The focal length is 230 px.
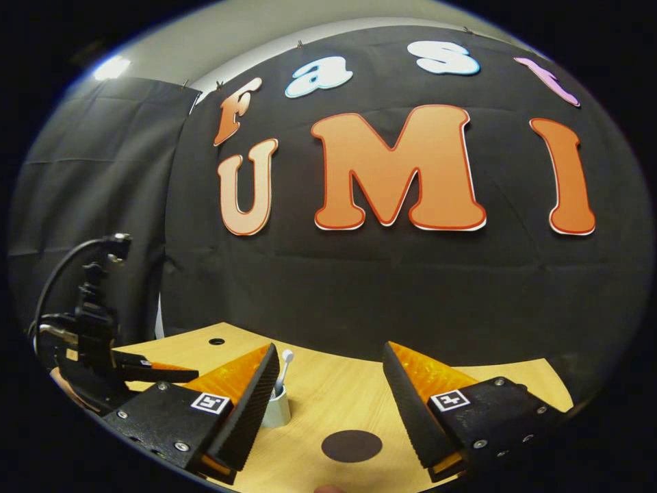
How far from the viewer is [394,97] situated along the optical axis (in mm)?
359

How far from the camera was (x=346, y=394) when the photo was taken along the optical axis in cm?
33.6

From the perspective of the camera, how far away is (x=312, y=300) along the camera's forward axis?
51.1cm

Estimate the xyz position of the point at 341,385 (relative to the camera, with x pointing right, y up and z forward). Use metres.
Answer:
(0.028, -0.325, 0.369)

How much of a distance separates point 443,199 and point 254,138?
55.8cm

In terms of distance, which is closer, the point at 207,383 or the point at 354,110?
the point at 207,383

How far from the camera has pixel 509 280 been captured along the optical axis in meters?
0.298

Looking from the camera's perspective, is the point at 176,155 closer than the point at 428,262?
No

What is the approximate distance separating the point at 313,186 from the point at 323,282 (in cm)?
24.6

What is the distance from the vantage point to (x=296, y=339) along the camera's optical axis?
55.0cm

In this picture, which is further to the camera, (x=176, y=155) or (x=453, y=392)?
(x=176, y=155)

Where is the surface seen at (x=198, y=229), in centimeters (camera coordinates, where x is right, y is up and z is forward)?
(-46.9, 7.5, 69.7)

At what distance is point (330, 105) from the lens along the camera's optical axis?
43.8cm

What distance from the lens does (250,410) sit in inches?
2.73

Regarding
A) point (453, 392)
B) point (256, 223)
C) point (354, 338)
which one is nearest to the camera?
point (453, 392)

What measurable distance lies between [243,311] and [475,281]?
0.637m

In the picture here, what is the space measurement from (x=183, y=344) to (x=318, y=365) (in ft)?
1.335

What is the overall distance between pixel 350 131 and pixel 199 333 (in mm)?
788

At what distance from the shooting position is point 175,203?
0.714 metres

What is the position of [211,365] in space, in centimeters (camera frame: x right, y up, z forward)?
(-28.6, -32.6, 40.3)

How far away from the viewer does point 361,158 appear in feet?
1.340

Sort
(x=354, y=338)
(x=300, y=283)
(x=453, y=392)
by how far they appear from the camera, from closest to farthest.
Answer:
1. (x=453, y=392)
2. (x=354, y=338)
3. (x=300, y=283)

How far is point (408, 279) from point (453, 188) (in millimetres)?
211
